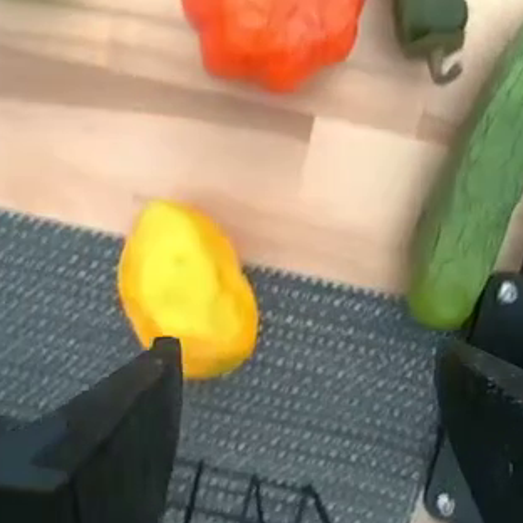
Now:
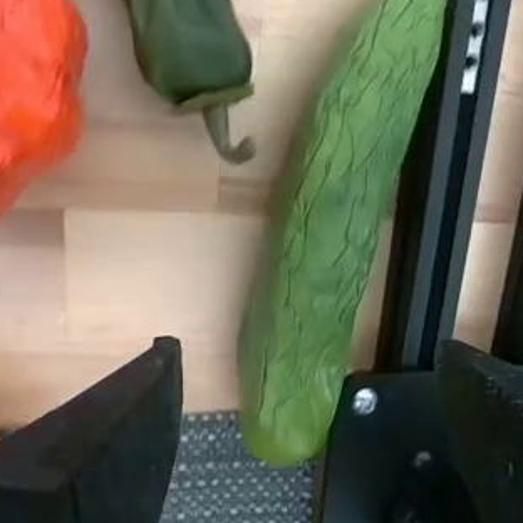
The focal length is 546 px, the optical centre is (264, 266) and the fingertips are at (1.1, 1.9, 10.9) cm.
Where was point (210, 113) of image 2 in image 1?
[432, 51]
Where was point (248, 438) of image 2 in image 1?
[410, 305]
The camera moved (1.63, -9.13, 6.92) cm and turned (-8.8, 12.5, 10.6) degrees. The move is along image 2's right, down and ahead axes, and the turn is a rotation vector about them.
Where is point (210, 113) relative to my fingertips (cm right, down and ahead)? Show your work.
Same point in image 1: (432, 51)
Lens distortion: small
Without the rotation = (432, 51) rotated by (8.8, -12.5, -10.6) degrees = (265, -61)
Disparity in y = -61 - 113 = -174 px
Pixels from centre = -61 - 266 = -327 px
Depth = (focal length * move down - pixels from centre * move ahead) / disparity = (546 * (-9.13) - (-327) * 6.92) / (-174) = (-4984.98 - (-2262.84)) / (-174) = -2722.14 / (-174) = 15.6 cm
Right of the camera = (x - centre x) * depth / focal length = (210 - 264) * 15.6 / 546 = -1.5 cm
Down from the camera = (y - centre y) * depth / focal length = (113 - 266) * 15.6 / 546 = -4.4 cm
Offset = (right, down, depth) - fingertips = (-1.5, -4.4, 15.6) - (1.1, 1.9, 10.9) = (-2.6, -6.3, 4.7) cm
If I closed now, would that point be between the fingertips? no
